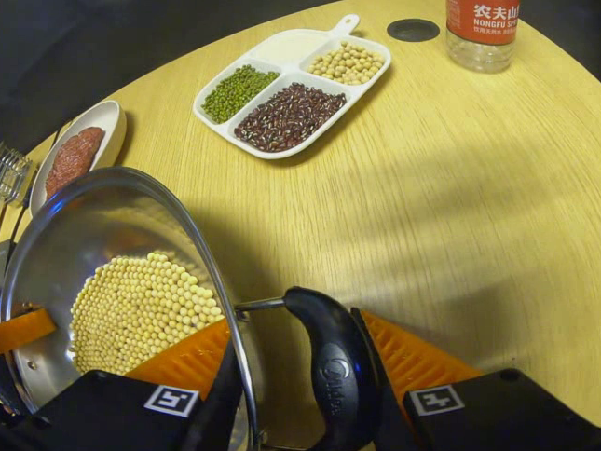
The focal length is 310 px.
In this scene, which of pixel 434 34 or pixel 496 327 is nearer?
pixel 496 327

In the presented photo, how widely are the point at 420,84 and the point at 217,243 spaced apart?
20.7 cm

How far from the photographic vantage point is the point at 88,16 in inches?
10.29

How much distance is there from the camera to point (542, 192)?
0.444 ft

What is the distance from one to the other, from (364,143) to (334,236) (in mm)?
76

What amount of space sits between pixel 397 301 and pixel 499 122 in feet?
0.498

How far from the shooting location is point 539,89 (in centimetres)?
15.6

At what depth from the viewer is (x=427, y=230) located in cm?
15.6

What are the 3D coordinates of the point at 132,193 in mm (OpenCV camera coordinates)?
(-100, -19, 158)

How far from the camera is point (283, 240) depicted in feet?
0.610

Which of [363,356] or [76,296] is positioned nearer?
[363,356]

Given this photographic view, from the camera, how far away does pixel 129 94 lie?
39.0cm

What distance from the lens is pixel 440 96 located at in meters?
0.187

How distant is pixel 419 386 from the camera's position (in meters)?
0.078

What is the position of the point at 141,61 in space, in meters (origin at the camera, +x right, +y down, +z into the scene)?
(-0.272, -0.303, 0.377)

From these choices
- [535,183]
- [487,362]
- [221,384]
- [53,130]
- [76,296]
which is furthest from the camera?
[53,130]

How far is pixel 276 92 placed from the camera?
0.232 meters

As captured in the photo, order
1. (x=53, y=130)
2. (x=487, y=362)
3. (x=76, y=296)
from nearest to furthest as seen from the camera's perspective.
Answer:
(x=487, y=362), (x=76, y=296), (x=53, y=130)

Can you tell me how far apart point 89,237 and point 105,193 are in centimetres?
6.1

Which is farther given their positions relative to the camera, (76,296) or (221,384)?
(76,296)

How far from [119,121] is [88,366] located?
0.302m

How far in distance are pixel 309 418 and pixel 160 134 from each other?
32.5 centimetres

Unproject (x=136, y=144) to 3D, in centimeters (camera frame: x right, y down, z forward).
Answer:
(-19.5, -10.2, 30.3)
